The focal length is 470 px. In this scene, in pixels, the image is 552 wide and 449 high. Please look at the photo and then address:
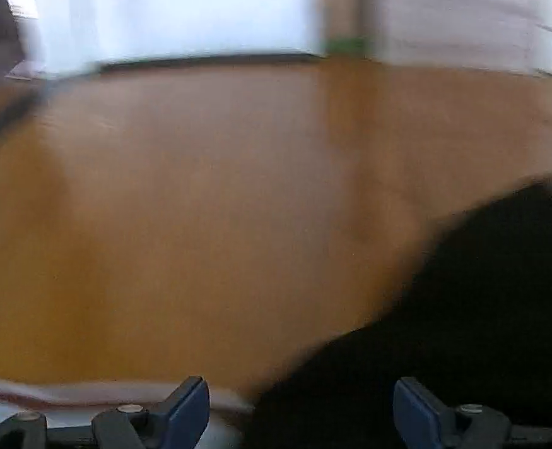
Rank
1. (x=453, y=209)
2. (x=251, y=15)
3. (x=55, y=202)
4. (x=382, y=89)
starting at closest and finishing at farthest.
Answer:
1. (x=453, y=209)
2. (x=55, y=202)
3. (x=382, y=89)
4. (x=251, y=15)

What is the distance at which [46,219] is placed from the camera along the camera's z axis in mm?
584

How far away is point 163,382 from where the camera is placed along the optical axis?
0.344 meters

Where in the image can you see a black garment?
[543,316]

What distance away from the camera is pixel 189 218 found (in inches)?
21.14

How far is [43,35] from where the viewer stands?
135.7 cm

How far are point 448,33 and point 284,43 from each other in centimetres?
43.3

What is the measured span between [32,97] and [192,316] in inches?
43.72

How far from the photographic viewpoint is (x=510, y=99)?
80.5 centimetres

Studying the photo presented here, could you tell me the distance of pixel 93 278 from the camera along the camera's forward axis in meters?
0.465

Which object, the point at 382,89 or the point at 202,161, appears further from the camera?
the point at 382,89

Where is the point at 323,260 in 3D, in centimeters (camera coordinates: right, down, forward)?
(4.6, 3.4, 45.0)

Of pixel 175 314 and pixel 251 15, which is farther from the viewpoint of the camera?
pixel 251 15

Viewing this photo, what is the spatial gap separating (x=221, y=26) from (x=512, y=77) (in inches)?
30.03

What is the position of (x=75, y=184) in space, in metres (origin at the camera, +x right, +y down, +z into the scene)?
(-0.299, -0.066, 0.660)

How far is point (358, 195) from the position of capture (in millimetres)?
544

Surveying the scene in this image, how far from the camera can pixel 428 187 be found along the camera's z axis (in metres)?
0.547

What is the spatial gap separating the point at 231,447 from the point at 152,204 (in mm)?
356
